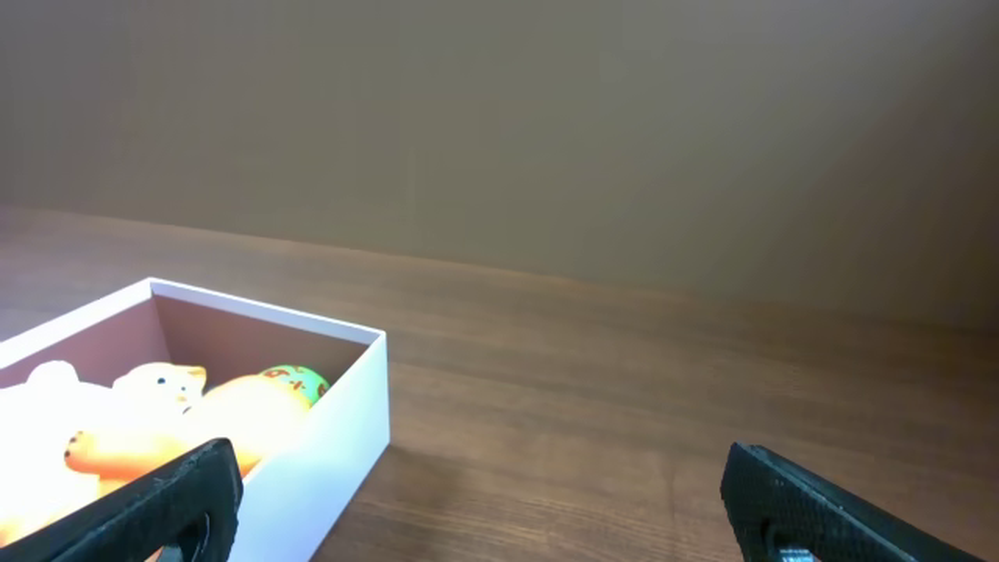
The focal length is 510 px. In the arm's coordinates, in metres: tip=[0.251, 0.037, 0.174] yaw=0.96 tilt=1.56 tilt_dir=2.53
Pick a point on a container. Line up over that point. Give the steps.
Container: pixel (337, 437)
Spot straight below the gripper: below the image
Gap right in the image ≈ -0.077 m
Gap up in the image ≈ 0.141 m
Image right, in the arm's axes = (cos(yaw), sin(yaw)) = (cos(0.96), sin(0.96)) = (0.574, 0.819)
Image up, in the arm's axes = (-sin(yaw), cos(yaw)) = (-0.819, 0.574)
Move = gap right × image right + gap up × image up = -0.077 × (0.574, 0.819) + 0.141 × (-0.819, 0.574) = (-0.160, 0.018) m
New position = tip + move = (0.251, 0.037) + (-0.160, 0.018) = (0.091, 0.055) m
Distance to move = √((-0.160)² + 0.018²) = 0.161 m
Lined up to begin with (within 0.02 m)? 0.161 ≥ 0.02, so no
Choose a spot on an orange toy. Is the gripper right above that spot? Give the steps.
Orange toy: pixel (250, 409)
Spot straight below the gripper: below the image
Gap right in the image ≈ -0.131 m
Gap up in the image ≈ 0.156 m
Image right, in the arm's axes = (cos(yaw), sin(yaw)) = (cos(0.96), sin(0.96)) = (0.574, 0.819)
Image up, in the arm's axes = (-sin(yaw), cos(yaw)) = (-0.819, 0.574)
Move = gap right × image right + gap up × image up = -0.131 × (0.574, 0.819) + 0.156 × (-0.819, 0.574) = (-0.203, -0.018) m
New position = tip + move = (0.251, 0.037) + (-0.203, -0.018) = (0.048, 0.019) m
Distance to move = √((-0.203)² + (-0.018)²) = 0.204 m
Lined up (within 0.02 m)? 0.204 ≥ 0.02, so no
